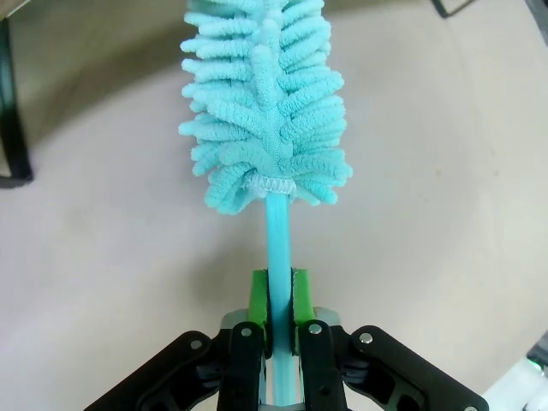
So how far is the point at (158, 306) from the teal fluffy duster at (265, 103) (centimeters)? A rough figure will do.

~17 cm

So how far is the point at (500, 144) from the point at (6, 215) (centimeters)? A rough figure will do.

~46 cm

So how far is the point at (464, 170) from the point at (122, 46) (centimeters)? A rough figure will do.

~31 cm

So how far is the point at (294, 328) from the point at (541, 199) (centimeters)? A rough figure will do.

~36 cm

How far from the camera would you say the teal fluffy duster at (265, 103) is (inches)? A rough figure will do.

~5 in

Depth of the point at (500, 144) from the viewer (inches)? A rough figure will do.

~10 in

